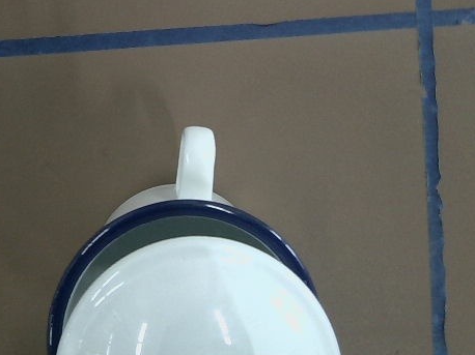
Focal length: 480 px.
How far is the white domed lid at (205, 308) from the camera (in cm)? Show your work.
Real size: about 8.0 cm
Opposite edges: (76, 308), (320, 308)
Size in pixels = 320 - 76 = 244 px
Depth = focal length * real size / size in pixels = 480 * 8.0 / 244 = 15.7 cm
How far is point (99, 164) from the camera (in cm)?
28.4
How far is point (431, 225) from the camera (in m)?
0.29
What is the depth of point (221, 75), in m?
0.28
